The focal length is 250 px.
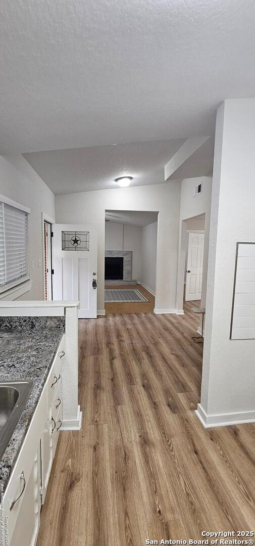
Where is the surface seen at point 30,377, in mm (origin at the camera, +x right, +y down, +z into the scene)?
(-465, 500, 1207)

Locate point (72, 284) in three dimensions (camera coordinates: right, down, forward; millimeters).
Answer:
(-1027, 212, 4719)

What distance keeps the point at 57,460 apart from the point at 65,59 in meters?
2.30

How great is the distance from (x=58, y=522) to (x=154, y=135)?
2743mm

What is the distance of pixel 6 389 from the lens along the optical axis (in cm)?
114

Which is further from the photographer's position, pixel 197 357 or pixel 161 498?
pixel 197 357

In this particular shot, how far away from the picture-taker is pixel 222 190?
1859 mm

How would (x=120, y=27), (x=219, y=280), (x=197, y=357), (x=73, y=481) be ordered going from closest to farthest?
(x=120, y=27)
(x=73, y=481)
(x=219, y=280)
(x=197, y=357)

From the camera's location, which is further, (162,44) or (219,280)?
(219,280)

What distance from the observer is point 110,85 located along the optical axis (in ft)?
4.74

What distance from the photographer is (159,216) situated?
17.1 ft

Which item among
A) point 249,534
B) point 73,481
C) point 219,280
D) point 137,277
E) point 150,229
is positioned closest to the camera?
point 249,534

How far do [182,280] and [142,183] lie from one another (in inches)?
82.7

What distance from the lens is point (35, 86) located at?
1377mm

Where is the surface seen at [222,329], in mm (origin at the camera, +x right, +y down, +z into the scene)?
(753, 448, 1997)

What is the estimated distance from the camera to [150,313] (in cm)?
536

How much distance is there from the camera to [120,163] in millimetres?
3232

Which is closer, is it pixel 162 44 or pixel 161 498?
pixel 162 44

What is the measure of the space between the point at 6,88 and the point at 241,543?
8.60ft

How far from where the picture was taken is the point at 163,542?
1.23 metres

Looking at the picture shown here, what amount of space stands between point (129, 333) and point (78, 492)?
2.65m

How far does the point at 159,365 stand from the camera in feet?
9.88

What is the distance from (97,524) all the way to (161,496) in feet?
1.25
